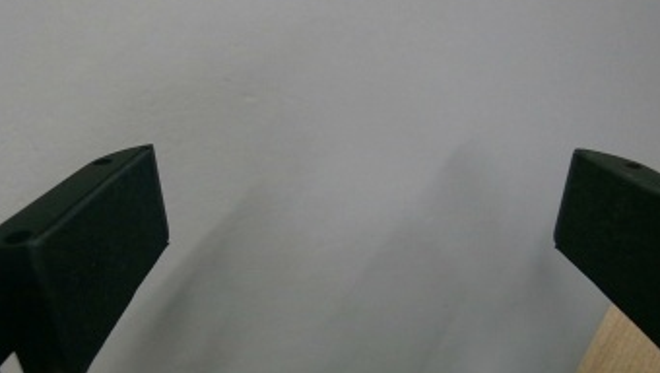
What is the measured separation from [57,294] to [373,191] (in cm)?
8.3

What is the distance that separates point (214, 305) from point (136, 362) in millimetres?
22

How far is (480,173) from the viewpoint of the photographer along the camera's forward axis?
0.128m

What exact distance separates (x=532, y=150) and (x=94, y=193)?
0.121m

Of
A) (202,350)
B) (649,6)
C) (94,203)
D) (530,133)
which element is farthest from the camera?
(649,6)

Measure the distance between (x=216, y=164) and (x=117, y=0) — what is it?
7.7 cm

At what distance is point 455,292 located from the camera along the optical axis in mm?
114

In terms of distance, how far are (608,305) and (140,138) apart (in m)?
0.142

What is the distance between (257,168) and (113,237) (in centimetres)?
5.6

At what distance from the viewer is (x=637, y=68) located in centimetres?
14.6

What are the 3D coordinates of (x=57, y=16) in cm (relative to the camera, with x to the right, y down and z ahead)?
(-9.6, -6.0, 14.4)

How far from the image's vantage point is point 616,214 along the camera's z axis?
78mm

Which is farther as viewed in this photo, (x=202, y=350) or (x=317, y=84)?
(x=317, y=84)

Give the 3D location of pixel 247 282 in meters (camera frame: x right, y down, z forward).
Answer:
(-0.022, 0.026, 0.113)

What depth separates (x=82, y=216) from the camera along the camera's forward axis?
6.7cm

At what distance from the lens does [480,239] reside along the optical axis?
0.394 feet

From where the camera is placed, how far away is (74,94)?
0.435ft

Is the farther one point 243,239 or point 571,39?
point 571,39

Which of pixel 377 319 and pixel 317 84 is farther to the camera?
pixel 317 84

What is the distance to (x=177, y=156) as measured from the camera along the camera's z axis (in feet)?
0.413

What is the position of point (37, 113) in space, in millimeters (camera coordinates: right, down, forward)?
(-91, -23, 130)

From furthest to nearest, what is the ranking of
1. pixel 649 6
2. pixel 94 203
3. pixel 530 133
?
pixel 649 6
pixel 530 133
pixel 94 203

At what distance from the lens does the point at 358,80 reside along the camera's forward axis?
5.46 inches
